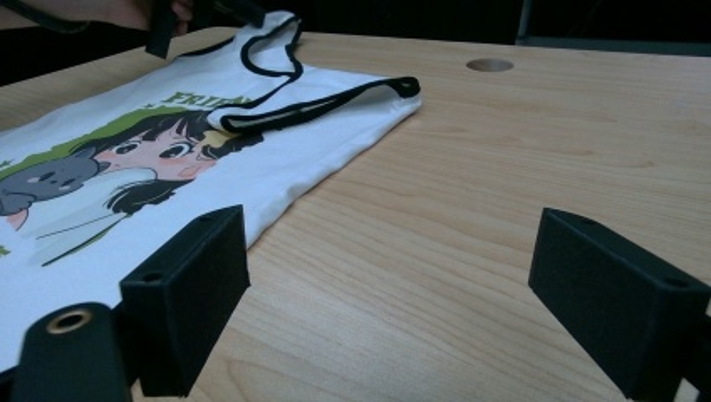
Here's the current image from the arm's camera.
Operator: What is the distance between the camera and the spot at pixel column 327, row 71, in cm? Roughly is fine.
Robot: 36 centimetres
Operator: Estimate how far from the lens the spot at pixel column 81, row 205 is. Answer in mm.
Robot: 231 millimetres
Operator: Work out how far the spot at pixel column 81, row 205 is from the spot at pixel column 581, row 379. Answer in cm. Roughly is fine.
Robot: 28 centimetres
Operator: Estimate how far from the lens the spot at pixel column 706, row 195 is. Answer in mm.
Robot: 196 millimetres
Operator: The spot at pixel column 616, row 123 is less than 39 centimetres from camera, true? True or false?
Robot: true
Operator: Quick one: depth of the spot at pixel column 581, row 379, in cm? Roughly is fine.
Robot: 12 centimetres
